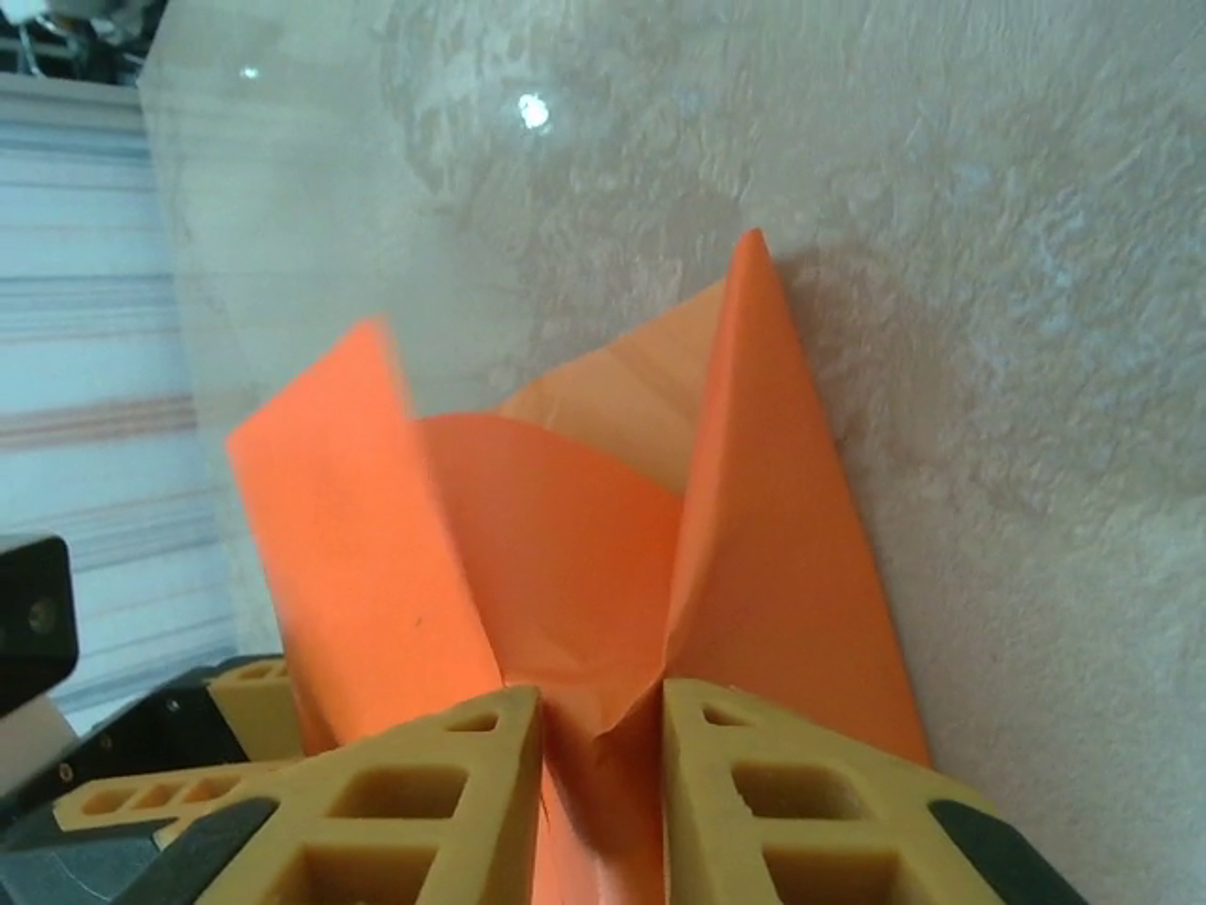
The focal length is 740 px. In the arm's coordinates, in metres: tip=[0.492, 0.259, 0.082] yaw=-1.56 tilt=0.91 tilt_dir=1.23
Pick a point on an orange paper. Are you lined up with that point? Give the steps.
Orange paper: pixel (630, 575)
Going straight down, the gripper lands at: (614, 711)
Gap right in the picture ~ -0.031 m (measured in the arm's xy plane; from this camera angle, the point appears right of the landing spot)
Gap up in the picture ~ 0.002 m
Picture right, in the arm's axes = (cos(yaw), sin(yaw)) = (cos(-1.56), sin(-1.56)) = (0.011, -1.000)
Picture up, in the arm's axes = (-sin(yaw), cos(yaw)) = (1.000, 0.011)
Move = gap right * picture right + gap up * picture up = -0.031 * (0.011, -1.000) + 0.002 * (1.000, 0.011) = (0.002, 0.031) m
New position = tip + move = (0.492, 0.259) + (0.002, 0.031) = (0.494, 0.290) m
Length of the move = sqrt(0.002**2 + 0.031**2) = 0.031 m
Lined up (within 0.02 m)? 0.031 >= 0.02, so no
